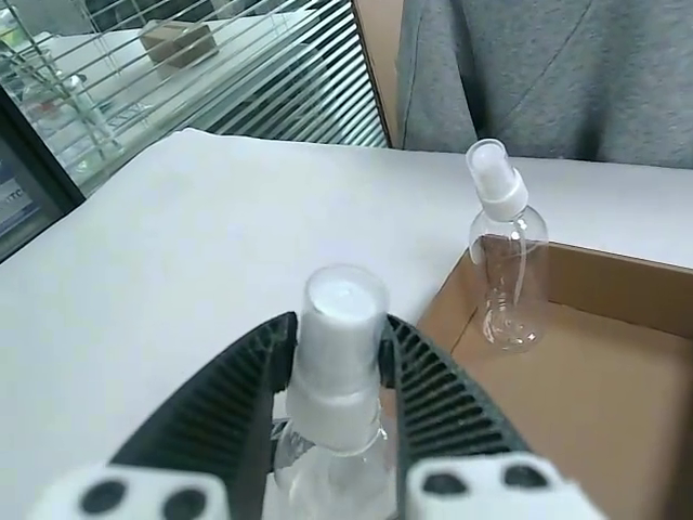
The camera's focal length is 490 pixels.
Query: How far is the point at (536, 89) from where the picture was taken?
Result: Depth: 0.439 m.
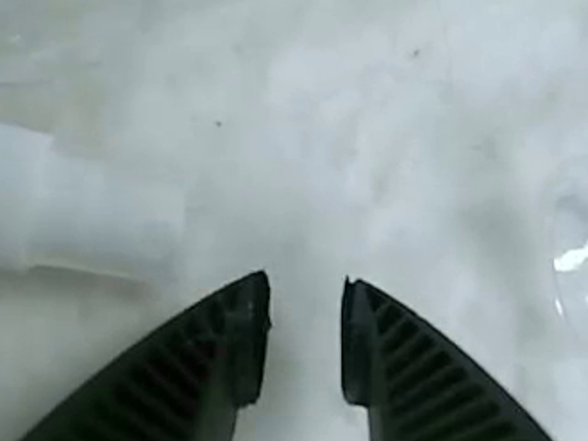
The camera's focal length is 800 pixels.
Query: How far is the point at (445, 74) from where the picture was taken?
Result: Depth: 0.161 m.
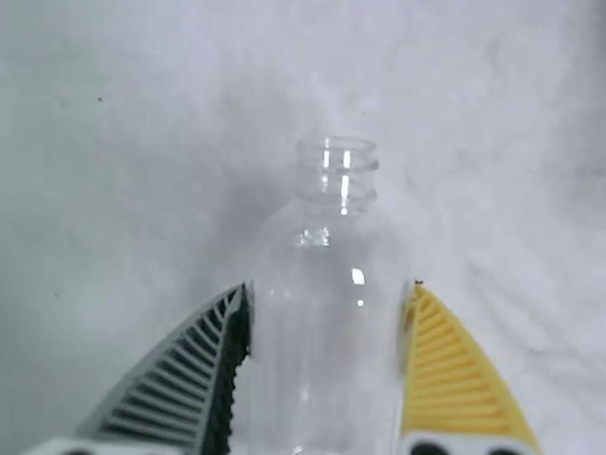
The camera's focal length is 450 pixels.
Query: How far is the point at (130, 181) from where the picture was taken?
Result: Depth: 0.139 m.
